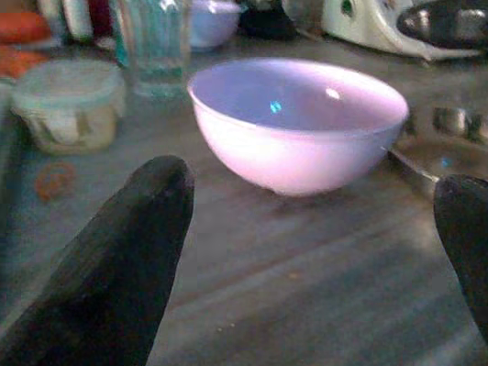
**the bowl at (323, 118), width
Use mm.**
about 114 mm

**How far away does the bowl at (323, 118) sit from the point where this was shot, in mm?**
about 298 mm

